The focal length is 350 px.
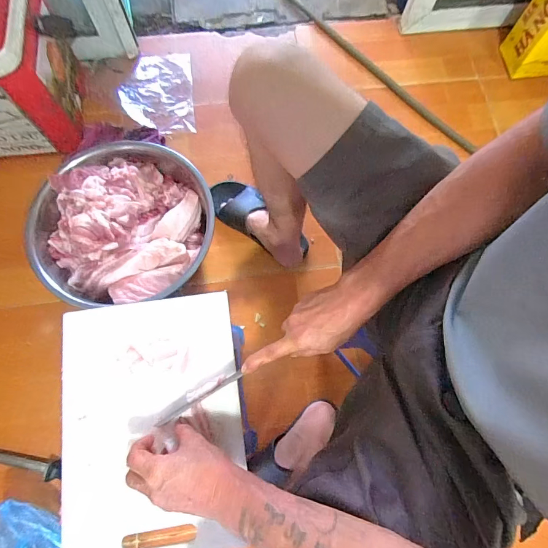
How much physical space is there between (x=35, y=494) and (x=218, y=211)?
680 mm

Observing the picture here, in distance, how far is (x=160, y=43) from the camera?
98.1 centimetres

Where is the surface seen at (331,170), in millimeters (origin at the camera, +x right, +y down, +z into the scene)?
(67, -120, 406)

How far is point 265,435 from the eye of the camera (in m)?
0.72

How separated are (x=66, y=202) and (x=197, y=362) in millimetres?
458

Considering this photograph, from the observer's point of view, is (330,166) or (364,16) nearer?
(330,166)

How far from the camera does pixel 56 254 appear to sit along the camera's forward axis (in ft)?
2.38

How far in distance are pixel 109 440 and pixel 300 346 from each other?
11.81 inches

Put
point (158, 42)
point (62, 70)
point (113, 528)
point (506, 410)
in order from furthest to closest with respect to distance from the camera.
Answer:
point (158, 42) > point (62, 70) > point (113, 528) > point (506, 410)

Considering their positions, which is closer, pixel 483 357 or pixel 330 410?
pixel 483 357

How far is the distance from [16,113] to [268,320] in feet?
2.19

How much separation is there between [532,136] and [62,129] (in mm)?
857

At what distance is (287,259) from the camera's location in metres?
0.82

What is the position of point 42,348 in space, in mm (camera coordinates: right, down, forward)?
(-499, 159, 752)

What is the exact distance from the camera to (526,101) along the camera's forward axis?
0.94m

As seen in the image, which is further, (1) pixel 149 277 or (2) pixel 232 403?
(1) pixel 149 277

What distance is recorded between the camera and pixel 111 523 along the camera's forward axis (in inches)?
18.04

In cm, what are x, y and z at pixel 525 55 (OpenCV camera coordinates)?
(65.9, -57.2, 91.5)

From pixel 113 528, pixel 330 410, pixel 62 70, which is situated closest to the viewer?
pixel 113 528

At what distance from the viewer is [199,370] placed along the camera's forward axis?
20.25 inches

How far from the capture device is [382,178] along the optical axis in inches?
15.70

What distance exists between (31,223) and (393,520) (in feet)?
2.50

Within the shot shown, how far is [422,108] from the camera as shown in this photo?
95.5 centimetres
